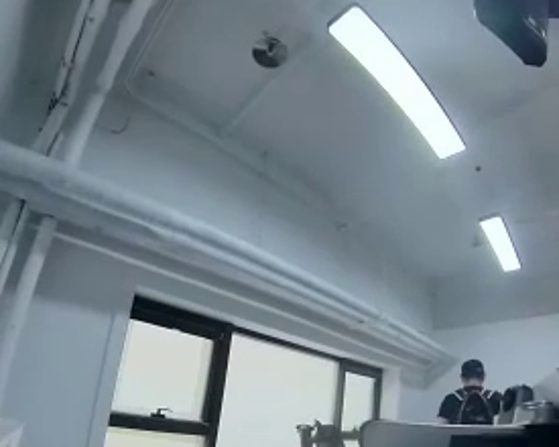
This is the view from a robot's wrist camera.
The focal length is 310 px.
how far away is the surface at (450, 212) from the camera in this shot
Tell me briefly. Close to 3.54 m.
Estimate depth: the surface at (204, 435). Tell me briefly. Its depth is about 1.92 m.
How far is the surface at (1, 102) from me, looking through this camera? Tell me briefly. Looks like 1.28 m.
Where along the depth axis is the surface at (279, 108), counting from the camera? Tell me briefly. Depth: 2.57 m.
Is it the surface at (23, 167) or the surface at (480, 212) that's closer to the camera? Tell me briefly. It looks like the surface at (23, 167) is nearer.
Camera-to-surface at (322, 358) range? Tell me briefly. It's about 3.17 m away.
